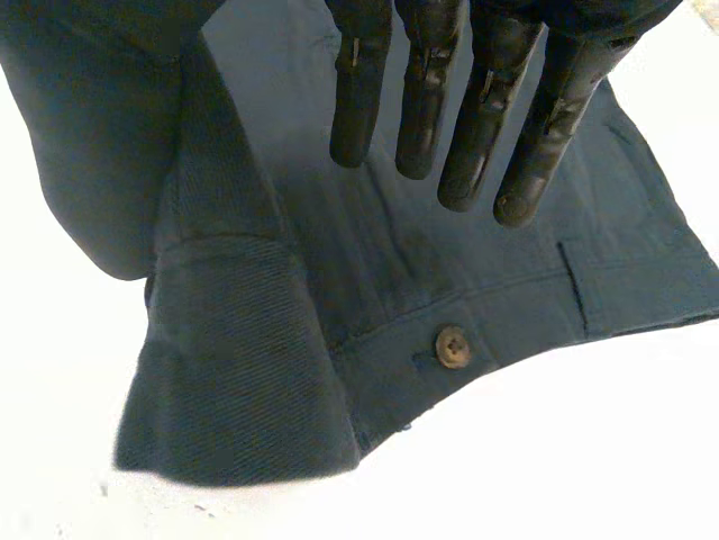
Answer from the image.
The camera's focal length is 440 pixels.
Relative to the camera, the spot at pixel (673, 102) sits at a depth of four hundred ninety-one millimetres.
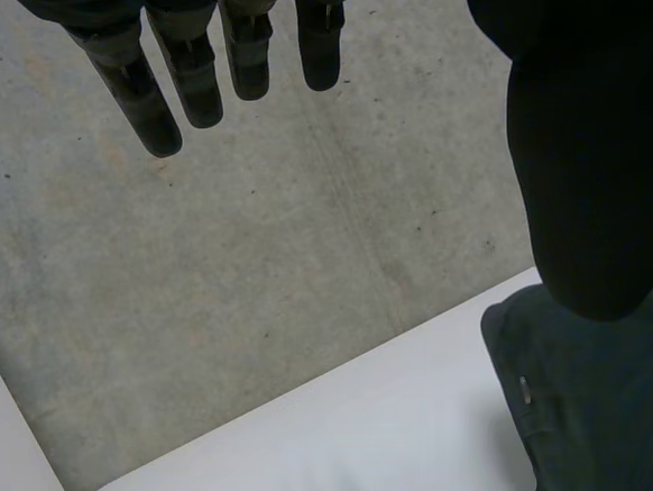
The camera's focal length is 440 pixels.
Relative to the camera, the spot at pixel (504, 171) sits at a depth of seven hundred ninety millimetres.
